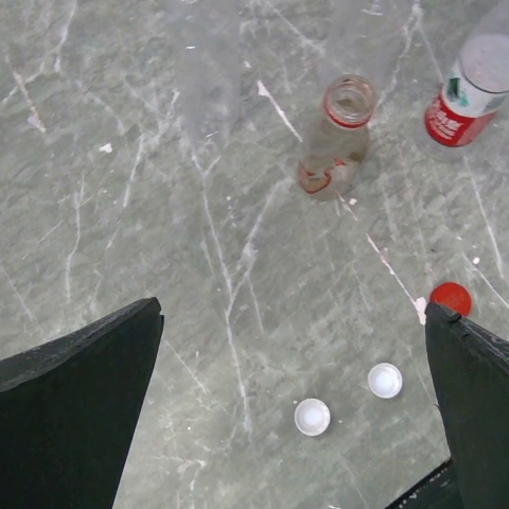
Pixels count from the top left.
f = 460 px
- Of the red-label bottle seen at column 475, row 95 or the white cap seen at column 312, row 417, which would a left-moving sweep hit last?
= the white cap
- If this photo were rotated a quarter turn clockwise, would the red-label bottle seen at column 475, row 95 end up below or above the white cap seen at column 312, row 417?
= below
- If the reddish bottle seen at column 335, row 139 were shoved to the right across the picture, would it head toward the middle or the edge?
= the edge
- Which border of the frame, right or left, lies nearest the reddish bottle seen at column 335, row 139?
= right
